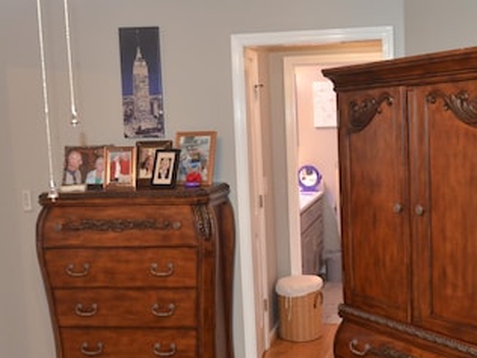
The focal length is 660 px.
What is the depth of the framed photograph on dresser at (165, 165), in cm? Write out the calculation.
Edges: (168, 148), (163, 186)
Real span ~ 20.4 cm
Span in pixels = sqrt((168 - 163)**2 + (186 - 148)**2) = 38 px
Depth = focal length * real span / span in pixels = 660 * 20.4 / 38 = 354.3 cm
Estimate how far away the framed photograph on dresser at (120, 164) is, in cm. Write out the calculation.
Edges: (120, 146), (120, 187)
Real span ~ 22.6 cm
Span in pixels = 187 - 146 = 41 px
Depth = focal length * real span / span in pixels = 660 * 22.6 / 41 = 363.8 cm
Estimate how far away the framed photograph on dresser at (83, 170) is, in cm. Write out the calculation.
Edges: (63, 167), (106, 167)
Real span ~ 24.2 cm
Span in pixels = 106 - 63 = 43 px
Depth = focal length * real span / span in pixels = 660 * 24.2 / 43 = 371.4 cm
